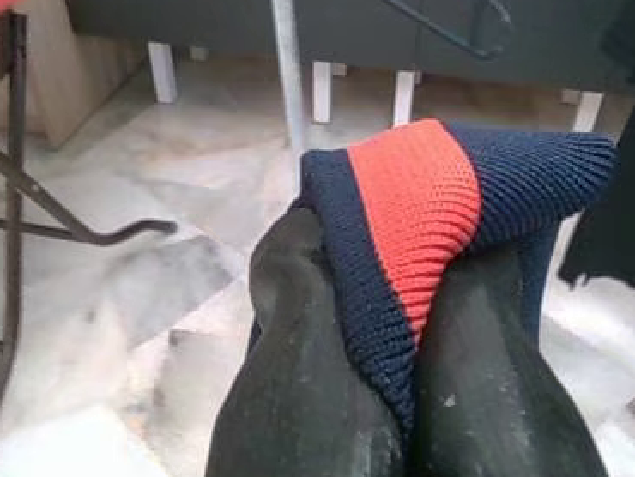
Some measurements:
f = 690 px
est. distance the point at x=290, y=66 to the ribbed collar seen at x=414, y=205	63 centimeters.
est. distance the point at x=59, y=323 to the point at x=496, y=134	114 centimeters.
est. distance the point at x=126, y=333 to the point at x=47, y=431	20 centimeters.
